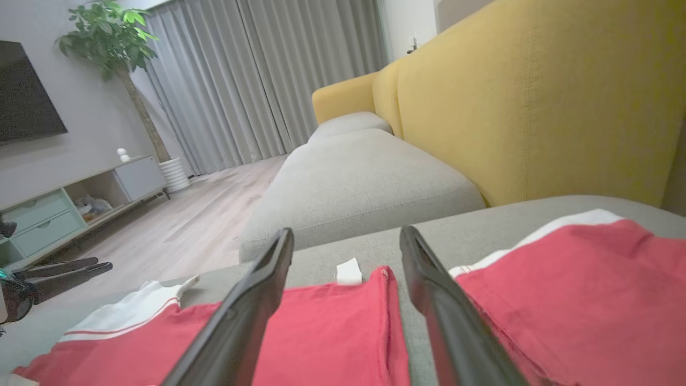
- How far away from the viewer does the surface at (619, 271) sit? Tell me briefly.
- Approximately 0.168 m.
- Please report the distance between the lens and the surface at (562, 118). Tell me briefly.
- Close to 0.412 m.
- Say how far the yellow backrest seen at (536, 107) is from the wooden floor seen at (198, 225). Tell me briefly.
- roughly 1.877 m
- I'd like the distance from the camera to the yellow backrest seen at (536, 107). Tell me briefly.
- Depth: 0.419 m.
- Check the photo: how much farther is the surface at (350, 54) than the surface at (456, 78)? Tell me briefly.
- Around 2.527 m deeper.
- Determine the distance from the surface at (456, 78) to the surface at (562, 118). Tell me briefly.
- Close to 0.283 m.
